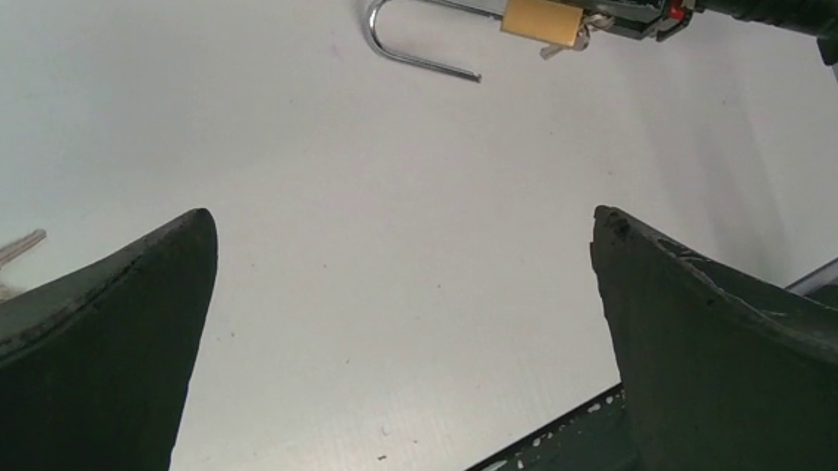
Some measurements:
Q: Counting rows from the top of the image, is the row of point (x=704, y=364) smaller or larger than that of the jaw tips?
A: larger
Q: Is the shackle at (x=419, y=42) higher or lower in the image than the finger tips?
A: higher
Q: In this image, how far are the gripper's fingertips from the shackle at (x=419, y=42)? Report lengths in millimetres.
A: 282
